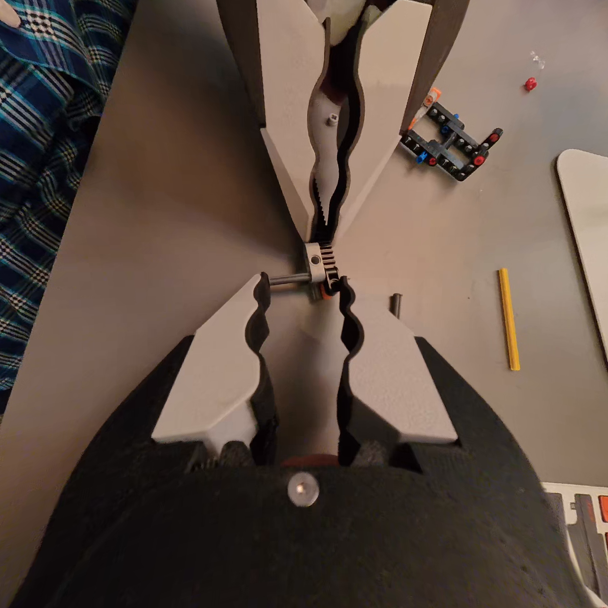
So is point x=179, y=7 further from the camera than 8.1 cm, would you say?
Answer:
Yes.
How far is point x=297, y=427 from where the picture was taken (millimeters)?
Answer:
That's 138 mm.
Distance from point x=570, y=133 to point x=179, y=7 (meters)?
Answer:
Somewhere around 0.358 m.
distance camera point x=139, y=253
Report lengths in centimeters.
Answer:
Point x=139, y=253 sits about 14.4 cm away.
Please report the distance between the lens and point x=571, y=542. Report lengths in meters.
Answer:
0.151 m, roughly.
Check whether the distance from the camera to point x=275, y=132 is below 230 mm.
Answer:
Yes.
